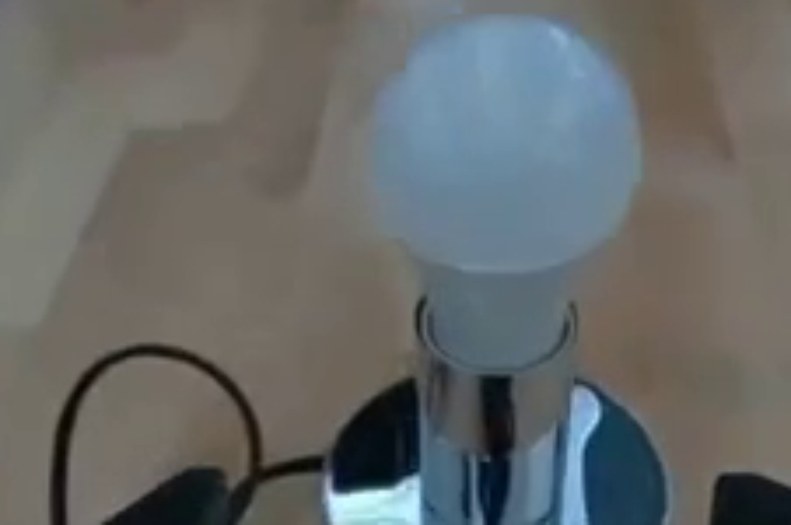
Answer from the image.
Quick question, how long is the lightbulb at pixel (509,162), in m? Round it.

Somewhere around 0.08 m.

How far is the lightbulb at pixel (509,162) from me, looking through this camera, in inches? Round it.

Somewhere near 9 in.

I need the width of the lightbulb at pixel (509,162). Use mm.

roughly 53 mm

